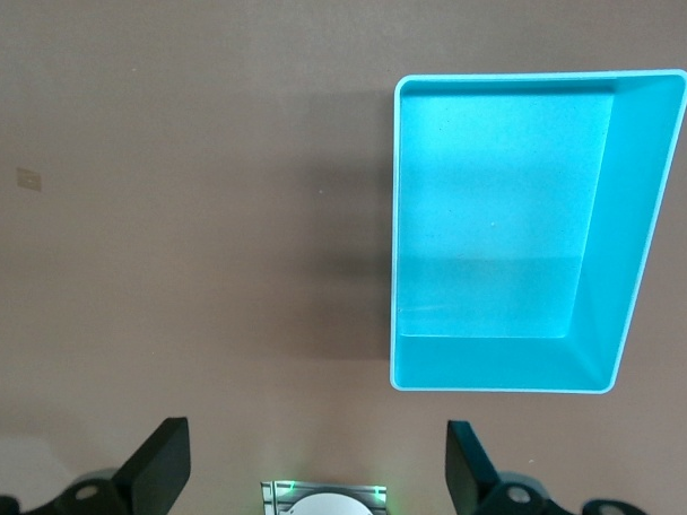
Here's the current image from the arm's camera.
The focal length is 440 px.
The bin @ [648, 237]: still ahead of the fingertips after they advance 0.5 meters in the direction they face? Write 1 for yes and 0 for no.
0
Do we move right or left to line up with the bin? Answer in a sentence.
To center on the bin, the arm must translate right.
In the gripper's camera frame: up or down to point at the bin? Answer in a sentence.
In my own camera frame, to point at the bin I have to go up.
